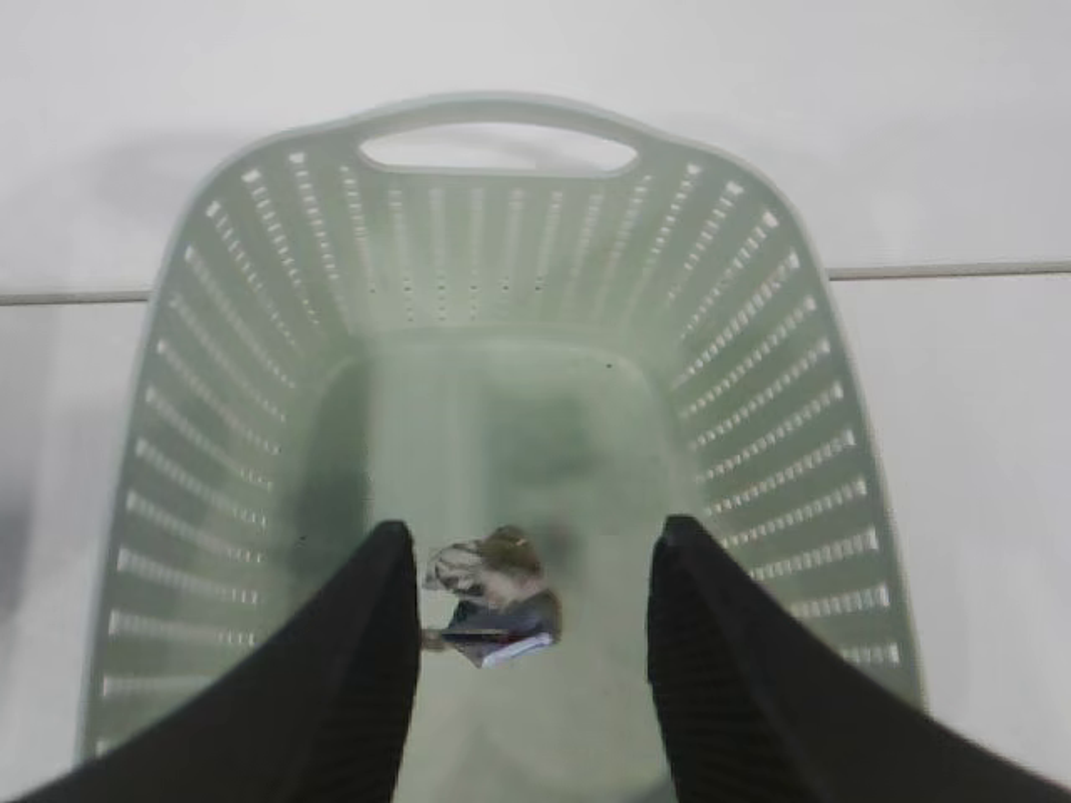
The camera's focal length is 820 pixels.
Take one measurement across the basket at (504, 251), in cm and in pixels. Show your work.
Real size ≈ 15.9 cm
Edge pixels: (132, 401), (886, 510)
Apparent size = √((886 - 132)² + (510 - 401)²) = 762 px
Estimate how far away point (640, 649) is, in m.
0.244
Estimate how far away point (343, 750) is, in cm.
7.7
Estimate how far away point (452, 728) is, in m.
0.231
